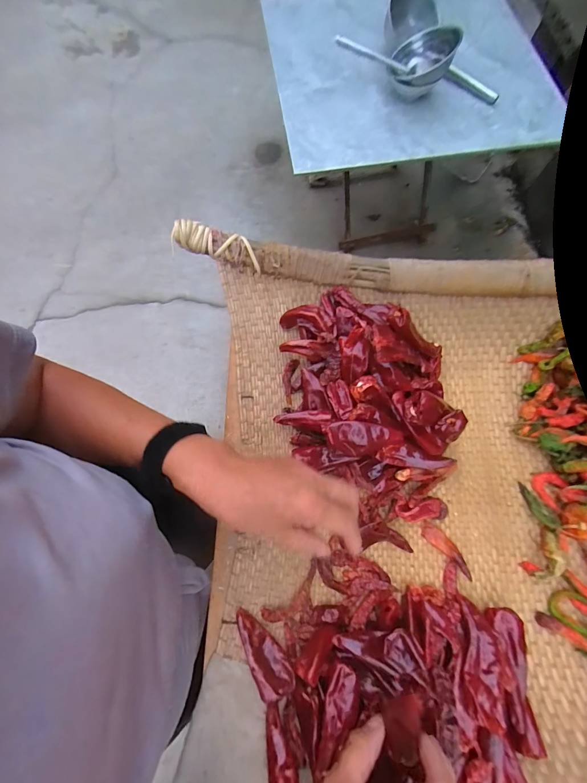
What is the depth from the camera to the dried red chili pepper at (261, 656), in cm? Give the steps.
Edges: (242, 609), (278, 701)
Actual span across the view ≈ 9.8 cm
Apparent span = √((278 − 242)² + (701 − 609)²) = 99 px
Focal length ≈ 330 px
Depth = focal length × actual span / apparent span = 330 × 9.8 / 99 = 32.7 cm
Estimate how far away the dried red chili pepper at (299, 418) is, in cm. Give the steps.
Edges: (274, 418), (332, 418)
Actual span across the view ≈ 7.0 cm
Apparent span = 332 − 274 = 58 px
Depth = focal length × actual span / apparent span = 330 × 7.0 / 58 = 39.8 cm
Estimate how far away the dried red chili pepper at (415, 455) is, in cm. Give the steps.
Edges: (381, 449), (452, 466)
Actual span across the view ≈ 8.6 cm
Apparent span = √((452 − 381)² + (466 − 449)²) = 73 px
Depth = focal length × actual span / apparent span = 330 × 8.6 / 73 = 38.9 cm
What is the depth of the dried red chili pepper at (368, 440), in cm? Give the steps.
Edges: (326, 437), (403, 440)
Actual span across the view ≈ 8.8 cm
Apparent span = √((403 − 326)² + (440 − 437)²) = 77 px
Depth = focal length × actual span / apparent span = 330 × 8.8 / 77 = 37.7 cm
